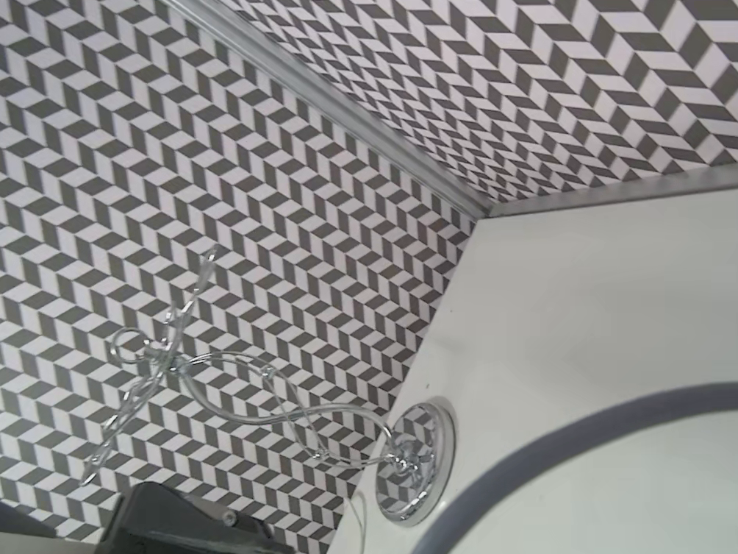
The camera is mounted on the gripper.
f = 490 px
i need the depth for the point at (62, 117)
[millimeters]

approximately 599 mm

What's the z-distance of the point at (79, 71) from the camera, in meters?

approximately 0.604 m

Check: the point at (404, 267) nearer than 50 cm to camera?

no

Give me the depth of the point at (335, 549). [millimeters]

approximately 671 mm

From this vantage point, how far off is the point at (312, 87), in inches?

approximately 26.9 in

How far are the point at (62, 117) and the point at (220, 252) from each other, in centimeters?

approximately 23.2 cm

